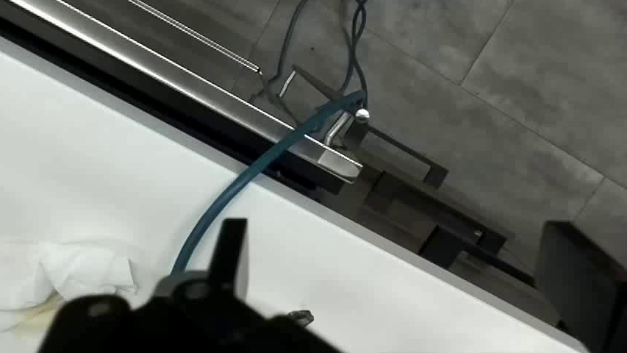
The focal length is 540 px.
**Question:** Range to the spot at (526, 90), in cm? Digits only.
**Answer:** 136.5

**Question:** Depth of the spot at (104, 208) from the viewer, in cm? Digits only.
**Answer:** 37.7

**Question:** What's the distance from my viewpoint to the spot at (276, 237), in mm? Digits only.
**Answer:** 396

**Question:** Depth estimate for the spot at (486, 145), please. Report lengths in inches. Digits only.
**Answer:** 54.9

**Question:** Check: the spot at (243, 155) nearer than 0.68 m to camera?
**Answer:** yes

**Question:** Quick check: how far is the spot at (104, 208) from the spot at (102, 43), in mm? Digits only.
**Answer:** 118

